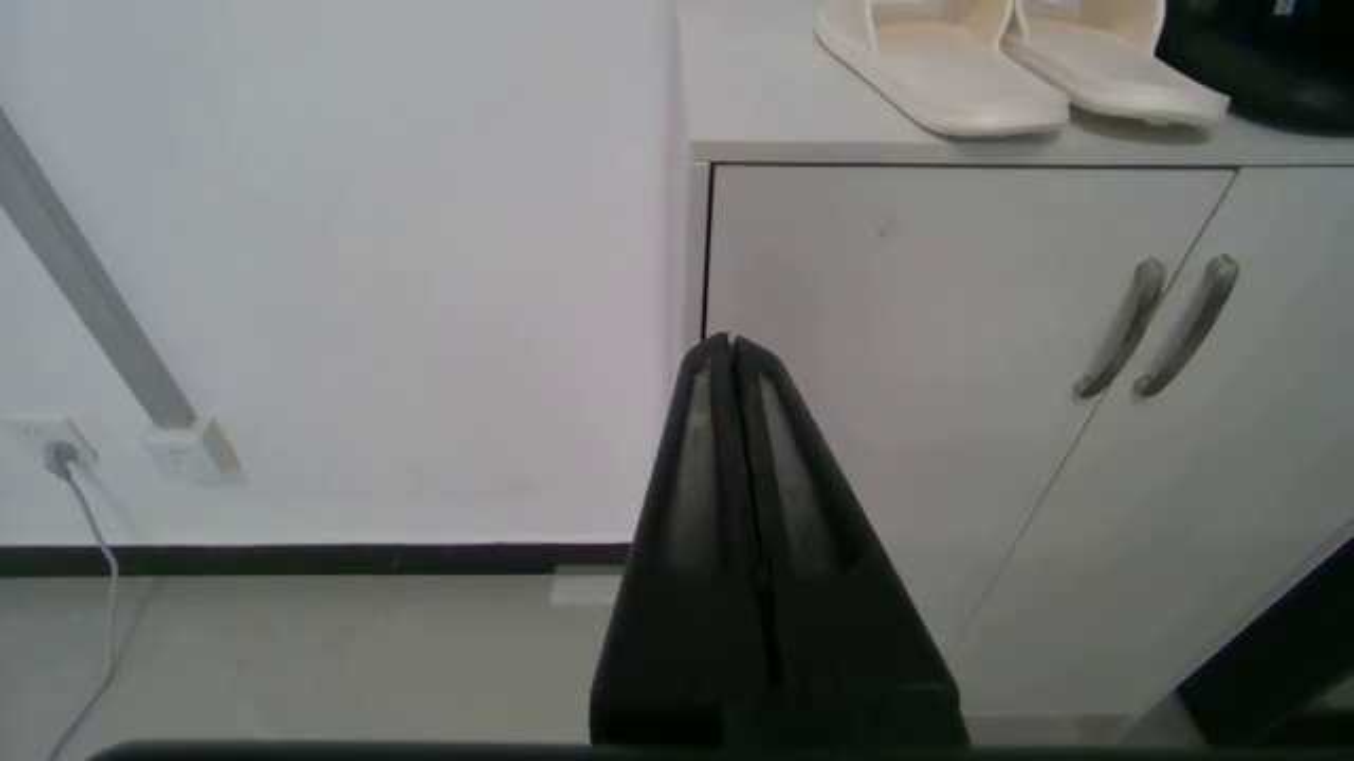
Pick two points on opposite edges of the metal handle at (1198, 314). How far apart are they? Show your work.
Physical span ≈ 7.2 cm
Opposite edges: (1148, 397), (1232, 260)
Span in pixels = sqrt((1232 - 1148)^2 + (397 - 260)^2) = 161 px
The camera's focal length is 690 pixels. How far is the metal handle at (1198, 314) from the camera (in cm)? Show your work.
Distance from the camera = focal length * physical span / span in pixels = 690 * 7.2 / 161 = 30.9 cm
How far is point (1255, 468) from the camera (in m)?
0.38
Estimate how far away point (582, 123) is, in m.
0.47
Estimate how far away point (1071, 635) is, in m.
0.50
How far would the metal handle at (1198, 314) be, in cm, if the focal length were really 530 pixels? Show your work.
Distance from the camera = focal length * physical span / span in pixels = 530 * 7.2 / 161 = 23.7 cm
